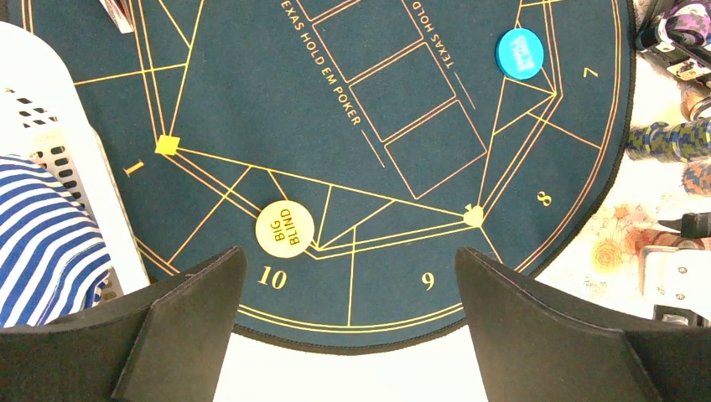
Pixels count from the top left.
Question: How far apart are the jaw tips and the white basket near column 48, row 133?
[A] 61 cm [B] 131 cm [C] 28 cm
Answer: [C] 28 cm

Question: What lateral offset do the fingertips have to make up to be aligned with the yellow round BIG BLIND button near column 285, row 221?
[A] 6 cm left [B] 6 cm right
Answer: [A] 6 cm left

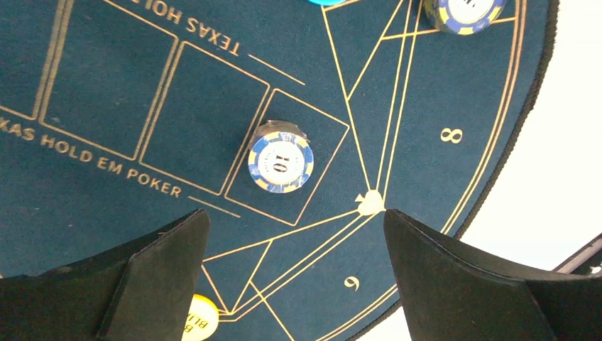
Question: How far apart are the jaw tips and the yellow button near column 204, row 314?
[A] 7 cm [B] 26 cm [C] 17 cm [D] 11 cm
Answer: [C] 17 cm

